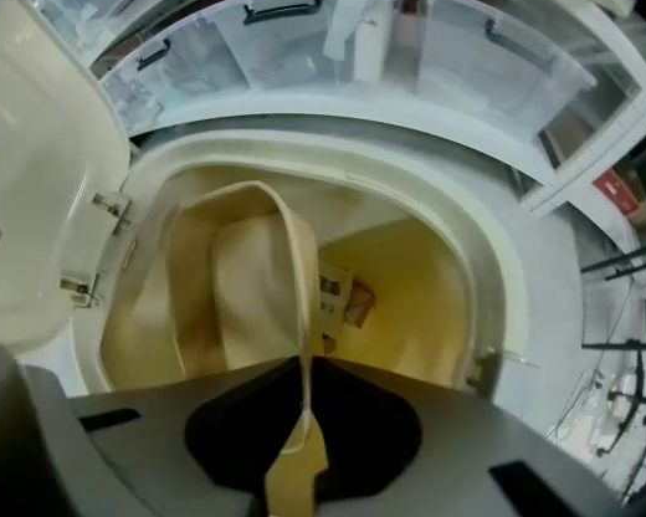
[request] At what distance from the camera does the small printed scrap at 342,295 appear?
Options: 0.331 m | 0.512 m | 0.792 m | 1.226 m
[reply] 0.331 m
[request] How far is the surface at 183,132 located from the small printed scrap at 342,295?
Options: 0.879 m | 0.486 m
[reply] 0.879 m
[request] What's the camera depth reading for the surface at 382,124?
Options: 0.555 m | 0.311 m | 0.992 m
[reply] 0.555 m
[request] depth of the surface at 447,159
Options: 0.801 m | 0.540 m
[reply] 0.540 m
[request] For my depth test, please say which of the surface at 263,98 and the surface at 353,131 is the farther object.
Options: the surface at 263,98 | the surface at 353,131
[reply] the surface at 353,131
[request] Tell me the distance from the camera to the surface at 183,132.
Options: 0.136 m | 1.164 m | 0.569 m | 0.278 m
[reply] 0.569 m
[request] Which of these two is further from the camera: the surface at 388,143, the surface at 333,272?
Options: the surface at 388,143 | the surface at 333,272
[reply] the surface at 388,143
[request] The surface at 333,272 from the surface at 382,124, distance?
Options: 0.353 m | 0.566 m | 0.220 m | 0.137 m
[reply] 0.566 m
